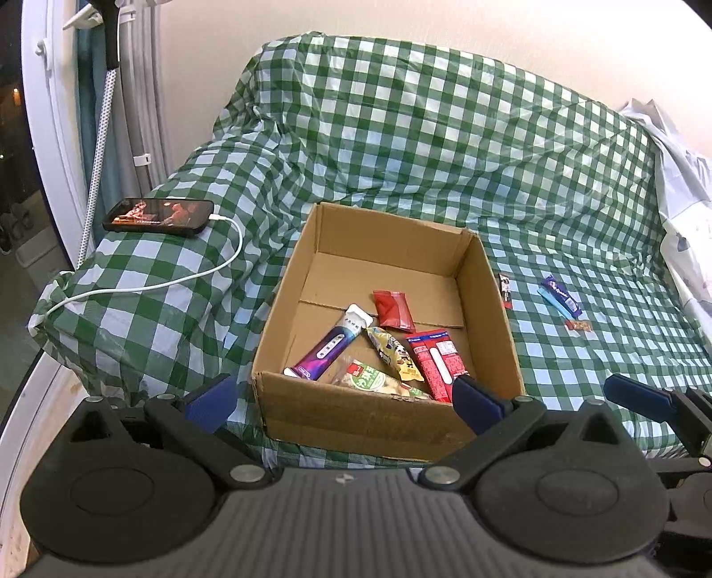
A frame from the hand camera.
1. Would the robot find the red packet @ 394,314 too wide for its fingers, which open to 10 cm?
No.
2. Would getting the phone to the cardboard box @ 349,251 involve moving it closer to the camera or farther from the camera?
farther
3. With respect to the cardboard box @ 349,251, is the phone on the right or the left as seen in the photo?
left
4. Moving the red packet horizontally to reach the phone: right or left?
left
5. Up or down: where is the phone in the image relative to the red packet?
up
